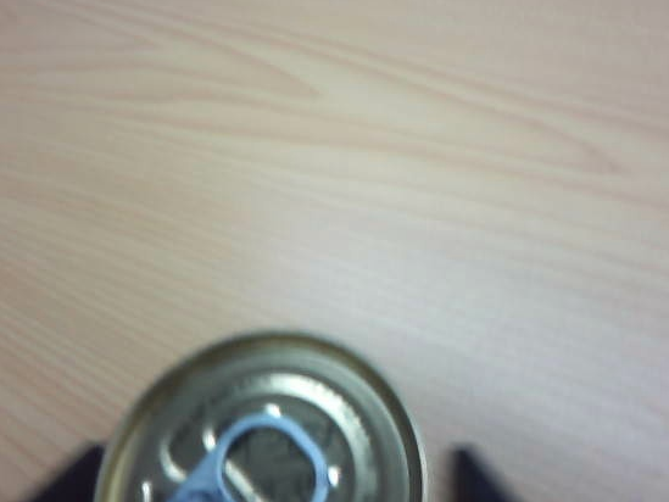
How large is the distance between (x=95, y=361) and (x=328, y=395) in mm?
85

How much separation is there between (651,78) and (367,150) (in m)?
0.11

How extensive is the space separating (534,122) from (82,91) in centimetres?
18.5

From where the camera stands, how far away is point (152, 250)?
0.18 meters

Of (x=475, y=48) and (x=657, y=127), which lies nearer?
(x=657, y=127)

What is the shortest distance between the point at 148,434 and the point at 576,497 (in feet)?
0.30

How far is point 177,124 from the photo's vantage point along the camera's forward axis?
0.22 meters

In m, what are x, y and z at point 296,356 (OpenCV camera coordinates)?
(-0.007, 0.020, 0.105)

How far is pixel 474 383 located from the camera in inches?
5.46

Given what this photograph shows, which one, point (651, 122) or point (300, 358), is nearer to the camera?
point (300, 358)

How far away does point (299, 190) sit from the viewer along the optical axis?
0.615ft

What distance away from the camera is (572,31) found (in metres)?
0.23

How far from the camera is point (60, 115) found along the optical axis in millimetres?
229

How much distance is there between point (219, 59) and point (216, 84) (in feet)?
0.06

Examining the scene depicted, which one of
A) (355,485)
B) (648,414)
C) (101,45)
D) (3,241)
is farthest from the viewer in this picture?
(101,45)

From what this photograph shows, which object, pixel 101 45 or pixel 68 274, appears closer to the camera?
pixel 68 274

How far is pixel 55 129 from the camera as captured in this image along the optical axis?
0.22 m

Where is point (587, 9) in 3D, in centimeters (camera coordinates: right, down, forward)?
(10.9, -10.4, 23.8)

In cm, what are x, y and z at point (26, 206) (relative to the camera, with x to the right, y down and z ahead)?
(-10.9, -1.6, 19.7)

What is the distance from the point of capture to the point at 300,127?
0.684 ft

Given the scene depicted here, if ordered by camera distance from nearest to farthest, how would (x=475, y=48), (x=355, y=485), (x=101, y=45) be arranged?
1. (x=355, y=485)
2. (x=475, y=48)
3. (x=101, y=45)

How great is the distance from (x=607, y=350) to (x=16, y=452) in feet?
0.49

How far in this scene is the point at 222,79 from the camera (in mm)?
233
